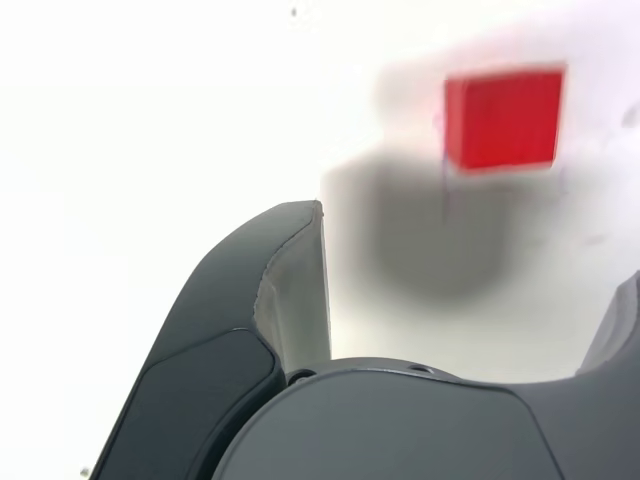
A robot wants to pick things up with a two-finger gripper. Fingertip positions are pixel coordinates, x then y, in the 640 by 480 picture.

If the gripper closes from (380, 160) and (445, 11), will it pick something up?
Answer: No

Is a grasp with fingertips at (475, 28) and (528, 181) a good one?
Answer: Yes

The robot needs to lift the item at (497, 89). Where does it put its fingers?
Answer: [[412, 117], [571, 117]]

